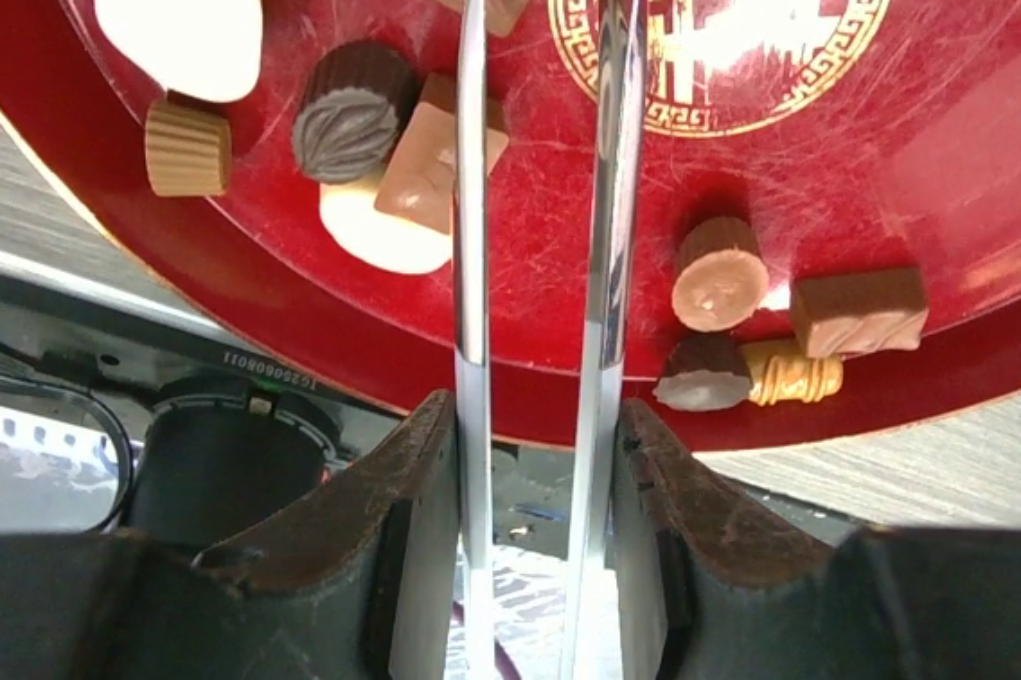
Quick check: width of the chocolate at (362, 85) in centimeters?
2.3 cm

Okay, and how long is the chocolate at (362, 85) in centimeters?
3.5 cm

